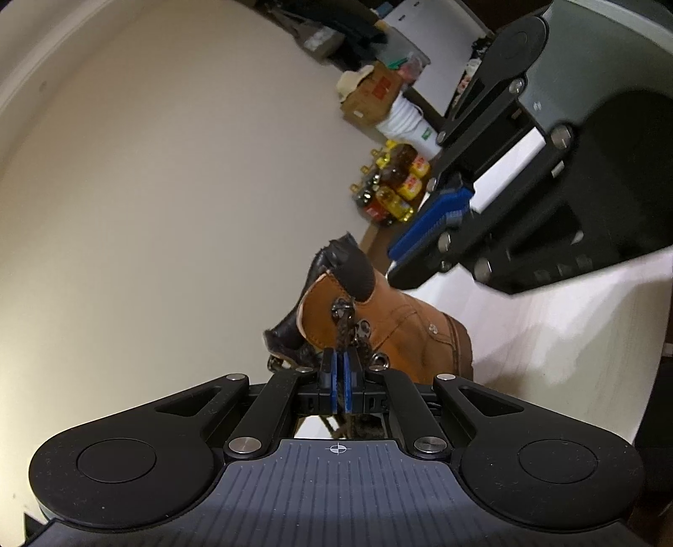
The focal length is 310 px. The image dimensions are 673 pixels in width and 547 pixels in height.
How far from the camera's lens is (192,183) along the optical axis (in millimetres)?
1610

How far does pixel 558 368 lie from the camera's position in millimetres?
221

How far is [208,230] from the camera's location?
65.82 inches

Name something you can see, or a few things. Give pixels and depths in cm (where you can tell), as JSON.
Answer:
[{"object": "white bucket", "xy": [407, 126], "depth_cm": 194.0}, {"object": "cardboard box", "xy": [369, 96], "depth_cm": 178.6}, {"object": "white table", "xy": [547, 336], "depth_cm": 24.7}, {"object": "dark brown lace", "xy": [343, 334]}, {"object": "tan leather boot", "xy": [400, 328]}]

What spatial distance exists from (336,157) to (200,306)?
4.209ft

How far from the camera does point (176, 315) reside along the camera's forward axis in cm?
160.0

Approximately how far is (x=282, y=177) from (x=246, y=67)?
0.830m

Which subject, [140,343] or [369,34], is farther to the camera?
[369,34]

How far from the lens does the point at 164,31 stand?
1387 mm

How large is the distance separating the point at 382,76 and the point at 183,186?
58.12 inches

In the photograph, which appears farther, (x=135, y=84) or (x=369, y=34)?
(x=369, y=34)

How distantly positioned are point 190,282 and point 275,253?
0.537 m

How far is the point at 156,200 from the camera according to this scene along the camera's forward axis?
4.973ft

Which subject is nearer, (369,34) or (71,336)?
(71,336)

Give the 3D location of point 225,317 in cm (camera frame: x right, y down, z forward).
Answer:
(-64.3, 23.1, 173.8)

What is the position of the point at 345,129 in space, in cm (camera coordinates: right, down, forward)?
(6.1, -103.1, 203.7)

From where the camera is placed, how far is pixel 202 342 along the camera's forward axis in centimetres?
167.6

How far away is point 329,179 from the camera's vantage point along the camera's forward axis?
6.569ft
